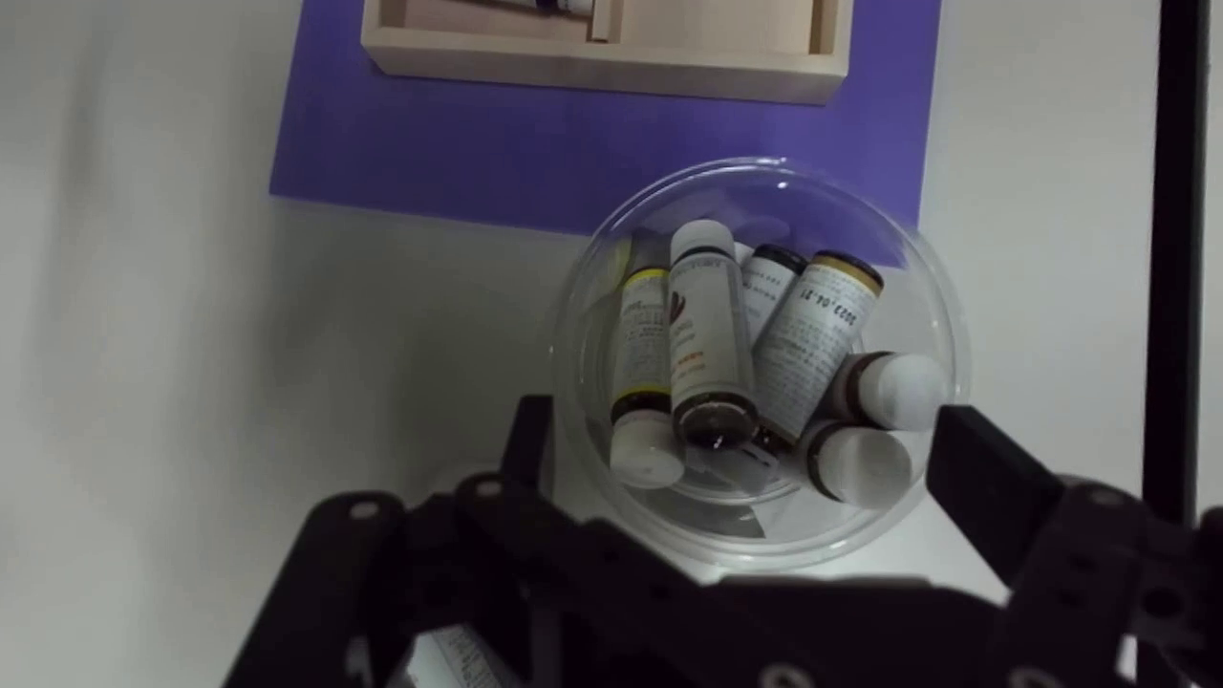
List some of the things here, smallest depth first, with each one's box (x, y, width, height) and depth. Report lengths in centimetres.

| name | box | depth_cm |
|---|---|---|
| small brown glass bottle | [669, 220, 89, 229] | 18.8 |
| small brown glass bottle | [610, 268, 74, 221] | 20.0 |
| small brown glass bottle | [754, 251, 130, 205] | 21.0 |
| clear plastic bowl | [552, 159, 417, 412] | 21.5 |
| wooden tray | [361, 0, 491, 104] | 28.0 |
| purple sheet | [270, 0, 670, 233] | 28.8 |

